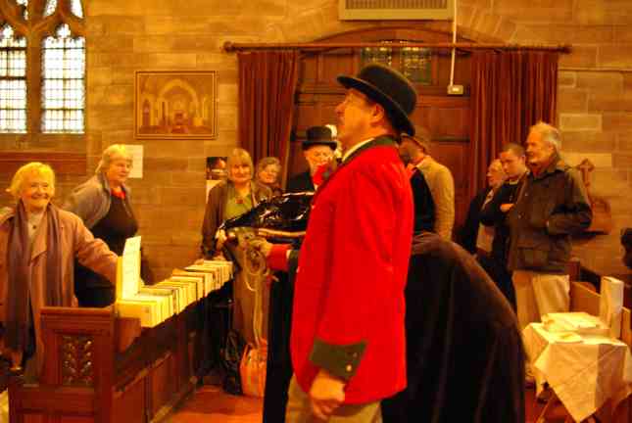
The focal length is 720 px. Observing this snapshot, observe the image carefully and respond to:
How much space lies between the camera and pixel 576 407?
3076 millimetres

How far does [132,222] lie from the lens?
4.29m

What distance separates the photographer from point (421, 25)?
6.06 meters

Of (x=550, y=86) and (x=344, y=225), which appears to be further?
(x=550, y=86)

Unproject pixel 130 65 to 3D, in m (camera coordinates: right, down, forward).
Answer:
(-1.62, -1.28, 6.29)

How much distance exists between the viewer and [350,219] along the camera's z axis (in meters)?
1.68

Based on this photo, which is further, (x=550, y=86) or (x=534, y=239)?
(x=550, y=86)

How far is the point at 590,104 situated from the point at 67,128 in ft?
15.7

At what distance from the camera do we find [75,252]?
353cm

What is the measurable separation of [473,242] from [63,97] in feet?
13.6

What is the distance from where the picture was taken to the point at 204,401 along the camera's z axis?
4.08 metres

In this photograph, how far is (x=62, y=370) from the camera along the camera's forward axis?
2885 millimetres

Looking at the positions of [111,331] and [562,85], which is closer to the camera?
[111,331]

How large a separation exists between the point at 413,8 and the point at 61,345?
13.9 feet

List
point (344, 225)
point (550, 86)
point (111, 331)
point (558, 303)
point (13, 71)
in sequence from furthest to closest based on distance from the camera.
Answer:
1. point (13, 71)
2. point (550, 86)
3. point (558, 303)
4. point (111, 331)
5. point (344, 225)

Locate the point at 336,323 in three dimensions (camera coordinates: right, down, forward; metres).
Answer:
(0.05, 0.26, 1.65)

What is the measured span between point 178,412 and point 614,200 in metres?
4.02

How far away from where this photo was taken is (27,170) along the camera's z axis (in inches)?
136

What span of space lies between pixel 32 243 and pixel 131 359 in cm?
75

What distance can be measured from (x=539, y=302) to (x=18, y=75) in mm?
5392

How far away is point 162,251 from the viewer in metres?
6.34

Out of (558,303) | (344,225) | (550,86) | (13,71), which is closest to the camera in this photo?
(344,225)

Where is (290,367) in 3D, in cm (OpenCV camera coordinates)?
(-8, 50, 230)
